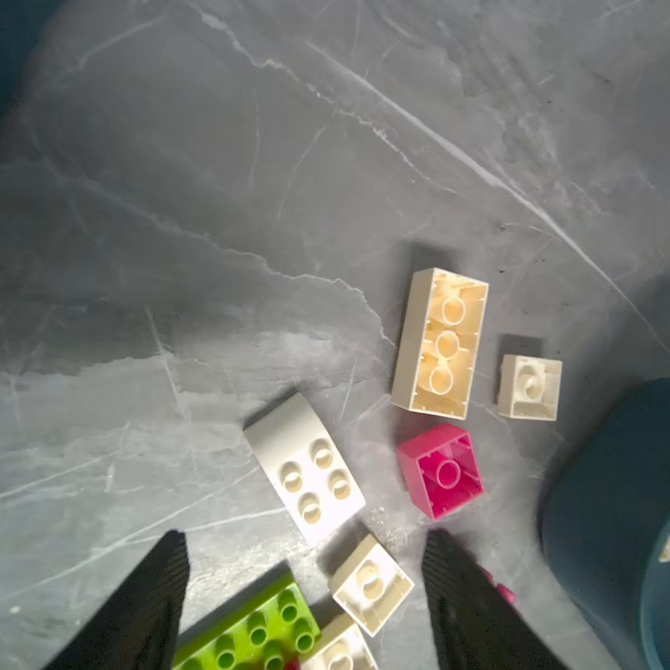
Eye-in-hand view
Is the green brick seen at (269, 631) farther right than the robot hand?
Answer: no
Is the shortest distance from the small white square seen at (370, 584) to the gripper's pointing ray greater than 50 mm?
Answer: yes
